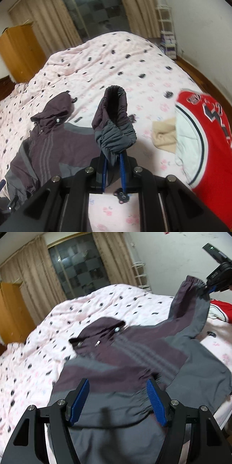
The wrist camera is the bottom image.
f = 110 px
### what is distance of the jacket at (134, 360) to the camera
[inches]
Its depth is about 9.2 in.

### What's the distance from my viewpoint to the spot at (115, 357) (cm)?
25.9 cm.

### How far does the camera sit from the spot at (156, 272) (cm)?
Depth: 145.6 cm.

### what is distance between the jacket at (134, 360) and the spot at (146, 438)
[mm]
It comes to 158 mm.

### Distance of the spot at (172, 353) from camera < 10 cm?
No

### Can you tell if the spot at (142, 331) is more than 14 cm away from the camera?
Yes

